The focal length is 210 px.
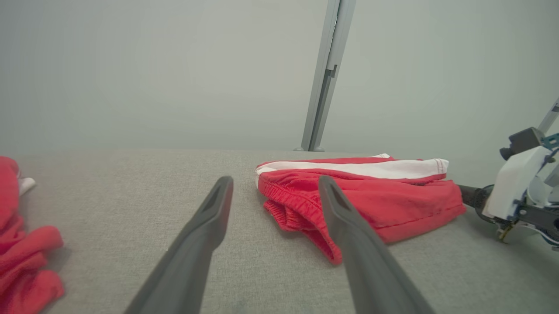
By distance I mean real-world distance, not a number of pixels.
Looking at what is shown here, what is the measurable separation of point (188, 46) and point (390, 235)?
58.1 centimetres

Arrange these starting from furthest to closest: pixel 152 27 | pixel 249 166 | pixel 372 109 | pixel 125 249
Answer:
1. pixel 372 109
2. pixel 152 27
3. pixel 249 166
4. pixel 125 249

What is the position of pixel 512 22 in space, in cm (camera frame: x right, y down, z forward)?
(70.5, -43.5, 60.0)

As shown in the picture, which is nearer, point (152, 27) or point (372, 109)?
point (152, 27)

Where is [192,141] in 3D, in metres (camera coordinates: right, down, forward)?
(-0.264, -0.072, 0.642)

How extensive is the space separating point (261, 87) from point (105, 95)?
0.41 m

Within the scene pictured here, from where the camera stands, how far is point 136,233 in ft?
0.64

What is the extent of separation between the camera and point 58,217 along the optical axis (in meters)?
0.20

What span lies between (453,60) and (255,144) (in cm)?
66.8

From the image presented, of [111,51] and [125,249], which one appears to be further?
[111,51]

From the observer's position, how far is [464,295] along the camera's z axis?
0.583ft

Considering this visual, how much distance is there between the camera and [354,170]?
0.948 feet

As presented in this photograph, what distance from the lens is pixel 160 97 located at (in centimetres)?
56.7

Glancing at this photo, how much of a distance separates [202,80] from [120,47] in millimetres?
196

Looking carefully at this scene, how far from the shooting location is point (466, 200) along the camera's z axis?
267 millimetres

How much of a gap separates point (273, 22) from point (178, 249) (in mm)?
597

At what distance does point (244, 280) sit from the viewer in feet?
0.55

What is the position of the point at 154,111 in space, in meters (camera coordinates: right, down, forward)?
(-0.345, -0.148, 0.582)

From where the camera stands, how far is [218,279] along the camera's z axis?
0.549 ft

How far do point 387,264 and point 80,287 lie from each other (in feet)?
0.68

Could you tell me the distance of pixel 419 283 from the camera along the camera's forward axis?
182mm

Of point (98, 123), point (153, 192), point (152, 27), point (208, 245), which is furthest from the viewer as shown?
point (98, 123)

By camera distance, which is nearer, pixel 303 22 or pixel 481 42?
pixel 303 22
